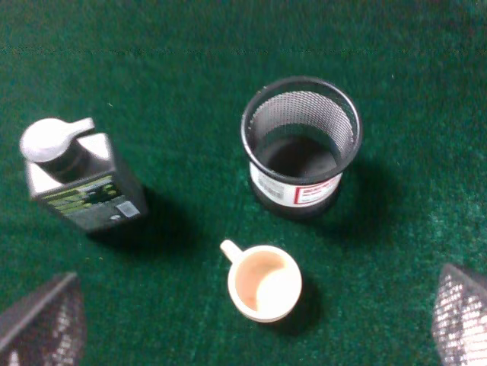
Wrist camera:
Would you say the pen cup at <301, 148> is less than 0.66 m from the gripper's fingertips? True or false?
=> True
